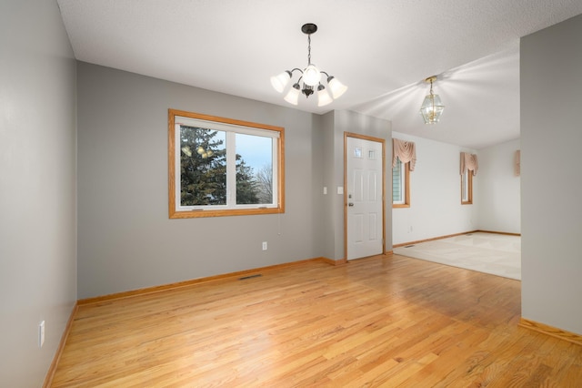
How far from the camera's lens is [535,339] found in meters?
2.12

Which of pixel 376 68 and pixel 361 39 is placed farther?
pixel 376 68

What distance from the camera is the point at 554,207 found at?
2168 mm

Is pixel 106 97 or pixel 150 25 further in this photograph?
pixel 106 97

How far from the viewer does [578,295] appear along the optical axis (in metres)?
2.04

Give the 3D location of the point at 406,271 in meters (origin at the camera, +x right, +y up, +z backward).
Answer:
(1.71, -1.15, -3.92)

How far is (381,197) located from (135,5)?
14.4 feet

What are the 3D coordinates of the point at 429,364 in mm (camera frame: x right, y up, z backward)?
(935, -1150, -1783)

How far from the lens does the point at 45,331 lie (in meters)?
1.58

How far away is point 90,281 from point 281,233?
2.41 metres

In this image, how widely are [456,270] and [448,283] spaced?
0.79 meters

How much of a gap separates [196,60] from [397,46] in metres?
2.03

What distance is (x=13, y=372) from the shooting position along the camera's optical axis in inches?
44.4

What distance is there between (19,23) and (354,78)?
293cm

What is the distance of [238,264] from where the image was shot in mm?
3738

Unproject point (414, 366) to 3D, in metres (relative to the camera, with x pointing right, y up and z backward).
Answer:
(0.82, -1.15, -1.77)

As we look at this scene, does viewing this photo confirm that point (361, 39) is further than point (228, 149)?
No

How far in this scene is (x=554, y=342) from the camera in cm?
208

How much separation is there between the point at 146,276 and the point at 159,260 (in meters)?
0.22

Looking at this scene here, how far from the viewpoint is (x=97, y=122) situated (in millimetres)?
2840

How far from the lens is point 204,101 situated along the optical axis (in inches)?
138

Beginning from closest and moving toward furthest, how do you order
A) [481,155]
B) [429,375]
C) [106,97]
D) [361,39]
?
[429,375] < [361,39] < [106,97] < [481,155]

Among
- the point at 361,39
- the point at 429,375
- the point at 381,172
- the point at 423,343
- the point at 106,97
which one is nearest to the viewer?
the point at 429,375
